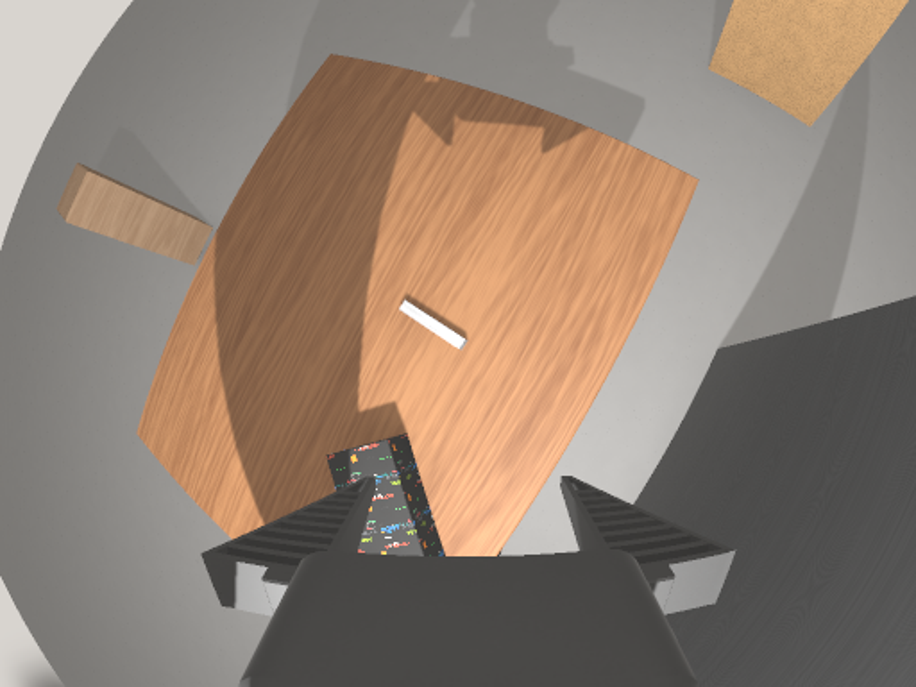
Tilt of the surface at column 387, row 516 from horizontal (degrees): 0°
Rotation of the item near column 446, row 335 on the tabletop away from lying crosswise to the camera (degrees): 34°
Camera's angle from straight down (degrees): 14°
